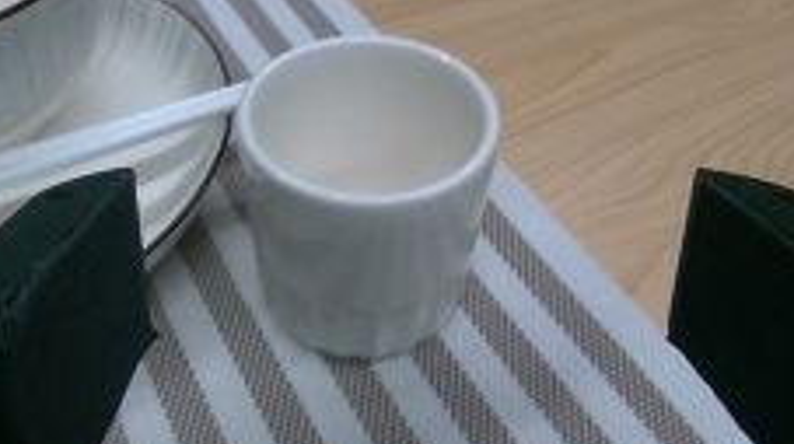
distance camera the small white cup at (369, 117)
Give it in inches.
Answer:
8.7
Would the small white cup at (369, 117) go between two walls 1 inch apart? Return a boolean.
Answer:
false
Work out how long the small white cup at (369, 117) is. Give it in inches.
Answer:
3.5
